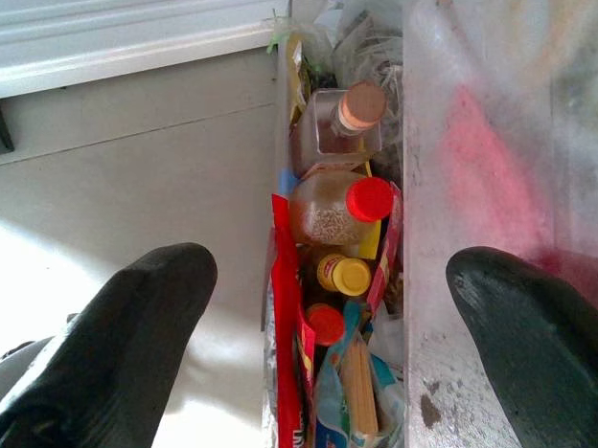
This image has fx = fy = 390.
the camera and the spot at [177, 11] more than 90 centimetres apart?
No.
